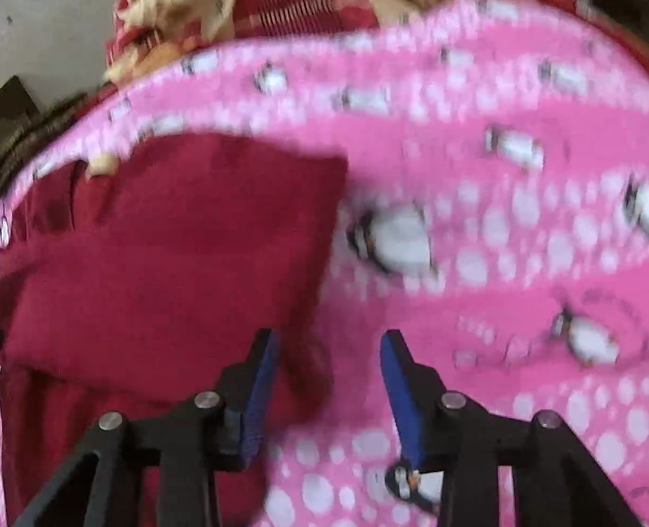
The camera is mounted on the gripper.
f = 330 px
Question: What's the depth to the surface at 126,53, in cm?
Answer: 40.7 centimeters.

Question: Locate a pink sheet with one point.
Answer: 555,235

